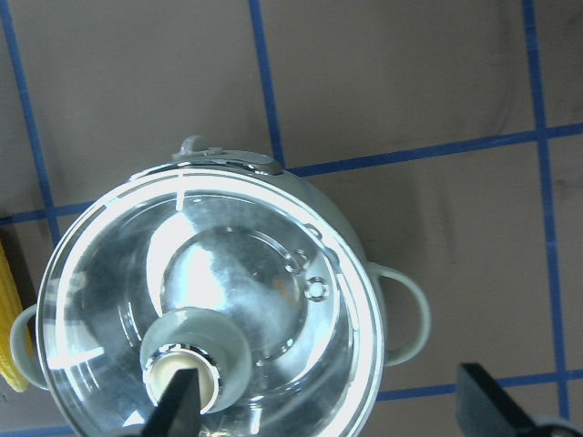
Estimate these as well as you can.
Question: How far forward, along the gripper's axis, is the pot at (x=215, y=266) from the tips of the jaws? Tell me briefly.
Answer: 7.3 inches along the approach axis.

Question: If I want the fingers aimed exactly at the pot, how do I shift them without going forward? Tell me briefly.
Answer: Shift 3.0 inches to the left and 0.1 inches up.

